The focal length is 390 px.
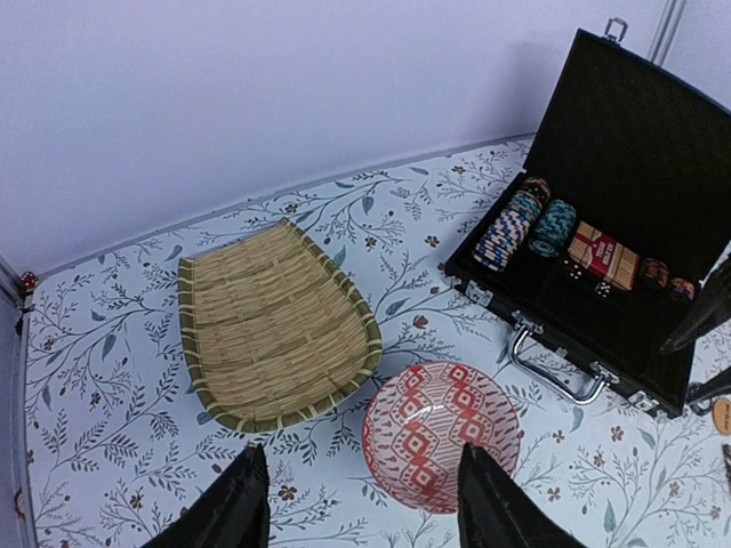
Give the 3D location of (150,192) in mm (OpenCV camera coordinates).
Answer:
(-256, -93, 418)

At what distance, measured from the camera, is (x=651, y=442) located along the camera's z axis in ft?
0.953

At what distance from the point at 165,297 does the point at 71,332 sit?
0.413 feet

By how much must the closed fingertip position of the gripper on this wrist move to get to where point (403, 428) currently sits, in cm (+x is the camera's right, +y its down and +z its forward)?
(3.4, 7.9, 20.7)

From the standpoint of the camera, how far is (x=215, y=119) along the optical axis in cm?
39.0

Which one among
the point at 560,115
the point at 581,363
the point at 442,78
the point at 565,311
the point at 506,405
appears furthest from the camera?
the point at 442,78

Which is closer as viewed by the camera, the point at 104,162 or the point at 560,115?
the point at 104,162

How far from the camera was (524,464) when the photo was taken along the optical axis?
0.953ft

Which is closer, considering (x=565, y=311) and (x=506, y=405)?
(x=506, y=405)

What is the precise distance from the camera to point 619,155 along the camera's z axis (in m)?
0.394

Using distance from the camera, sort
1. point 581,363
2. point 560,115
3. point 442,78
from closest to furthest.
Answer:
1. point 581,363
2. point 560,115
3. point 442,78

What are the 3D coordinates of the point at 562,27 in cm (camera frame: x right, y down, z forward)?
(30.4, -36.6, 46.0)

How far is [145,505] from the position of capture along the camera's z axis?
257mm

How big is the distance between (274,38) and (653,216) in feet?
1.613

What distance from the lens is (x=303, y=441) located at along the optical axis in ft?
0.998

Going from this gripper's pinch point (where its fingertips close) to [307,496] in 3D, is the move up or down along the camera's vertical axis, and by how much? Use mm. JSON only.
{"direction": "down", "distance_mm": 132}

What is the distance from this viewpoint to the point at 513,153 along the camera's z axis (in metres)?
0.557

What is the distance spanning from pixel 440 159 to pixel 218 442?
1.489ft

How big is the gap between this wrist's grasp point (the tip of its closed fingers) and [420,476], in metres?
0.220

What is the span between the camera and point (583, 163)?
1.398 ft

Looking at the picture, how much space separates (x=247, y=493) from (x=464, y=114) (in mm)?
561

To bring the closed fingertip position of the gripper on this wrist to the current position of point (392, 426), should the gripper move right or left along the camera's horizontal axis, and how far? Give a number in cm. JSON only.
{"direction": "right", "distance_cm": 2.4}

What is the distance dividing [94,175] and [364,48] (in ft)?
1.124

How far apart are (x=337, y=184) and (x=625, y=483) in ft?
1.559

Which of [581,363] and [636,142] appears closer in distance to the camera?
[581,363]

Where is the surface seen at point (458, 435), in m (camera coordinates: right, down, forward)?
(0.080, 0.139, 0.298)

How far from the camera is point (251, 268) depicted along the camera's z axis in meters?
0.387
